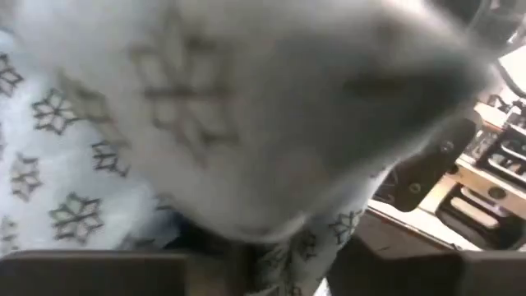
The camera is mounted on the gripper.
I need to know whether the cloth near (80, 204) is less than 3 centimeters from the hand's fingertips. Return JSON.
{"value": false}
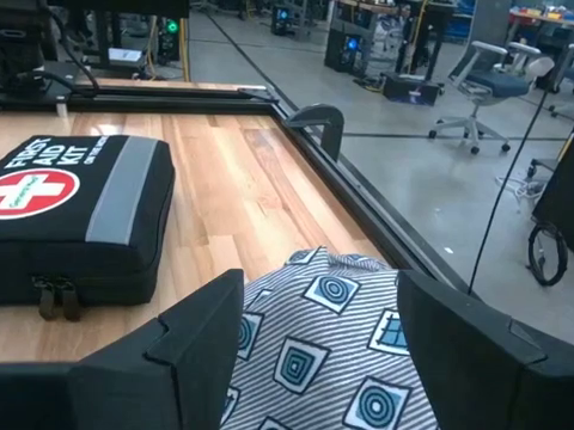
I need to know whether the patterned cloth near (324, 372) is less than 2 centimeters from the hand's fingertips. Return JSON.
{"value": false}
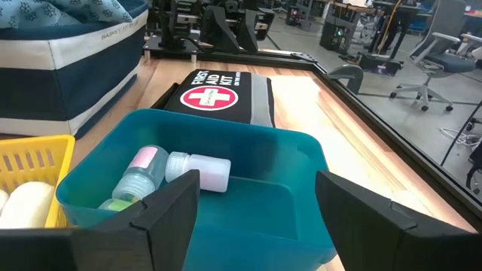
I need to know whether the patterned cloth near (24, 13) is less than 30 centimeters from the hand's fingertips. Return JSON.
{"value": true}
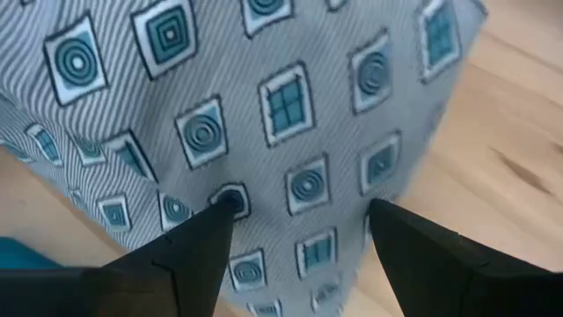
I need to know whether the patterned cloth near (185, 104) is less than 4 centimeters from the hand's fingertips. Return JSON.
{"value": false}
